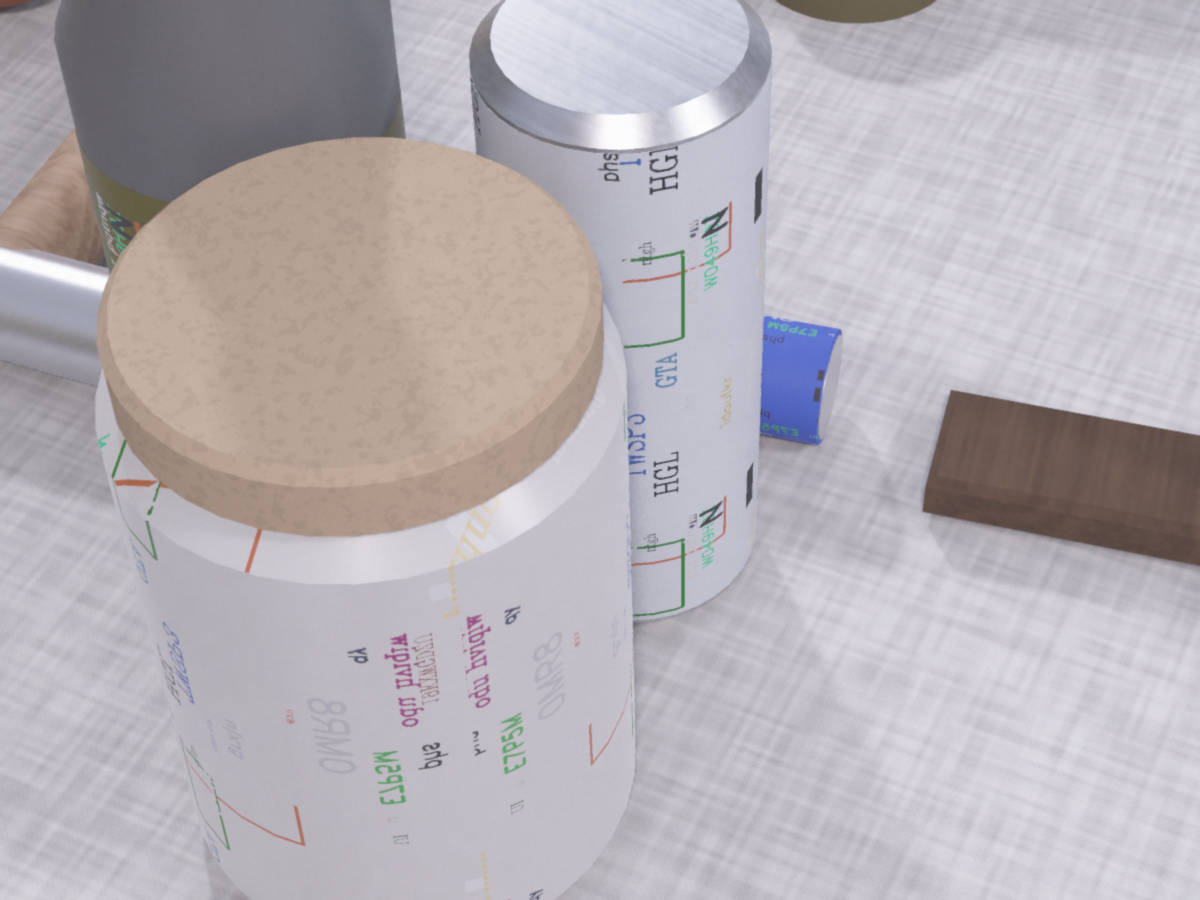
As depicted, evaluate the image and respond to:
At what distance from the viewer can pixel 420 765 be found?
0.394 metres

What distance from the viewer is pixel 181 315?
1.215 ft

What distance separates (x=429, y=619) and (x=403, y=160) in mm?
80

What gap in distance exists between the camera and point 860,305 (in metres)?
0.557

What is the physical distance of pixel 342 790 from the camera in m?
0.398

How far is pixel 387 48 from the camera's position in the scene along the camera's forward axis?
1.373 feet

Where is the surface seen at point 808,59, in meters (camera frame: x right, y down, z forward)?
(0.055, -0.102, 0.621)

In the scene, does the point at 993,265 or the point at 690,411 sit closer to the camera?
the point at 690,411

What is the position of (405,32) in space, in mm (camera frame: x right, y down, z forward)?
(-52, -112, 633)

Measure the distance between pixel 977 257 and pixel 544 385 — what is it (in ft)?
0.767

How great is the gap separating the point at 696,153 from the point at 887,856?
0.470 feet

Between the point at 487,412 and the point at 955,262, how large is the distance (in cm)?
23.8

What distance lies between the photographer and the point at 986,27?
2.061 feet

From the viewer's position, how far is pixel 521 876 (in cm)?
42.8

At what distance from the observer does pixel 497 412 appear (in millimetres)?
354

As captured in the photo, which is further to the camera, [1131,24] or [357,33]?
[1131,24]

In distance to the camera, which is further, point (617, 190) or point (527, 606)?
point (617, 190)
